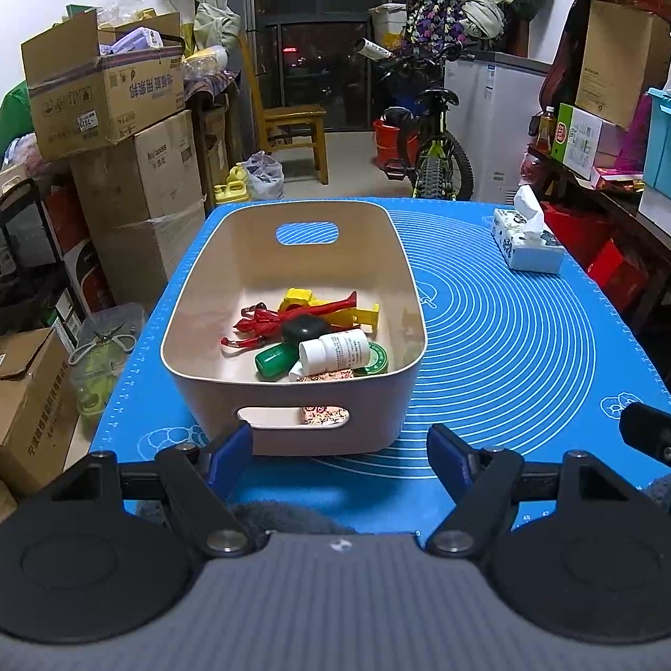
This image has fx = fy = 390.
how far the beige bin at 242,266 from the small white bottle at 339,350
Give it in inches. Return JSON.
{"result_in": 8.6}
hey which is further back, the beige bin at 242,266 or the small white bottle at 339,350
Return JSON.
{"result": "beige bin"}
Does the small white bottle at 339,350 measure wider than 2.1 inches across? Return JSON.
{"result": false}
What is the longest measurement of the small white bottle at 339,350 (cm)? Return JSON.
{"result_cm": 6.5}
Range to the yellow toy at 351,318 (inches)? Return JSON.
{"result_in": 17.0}
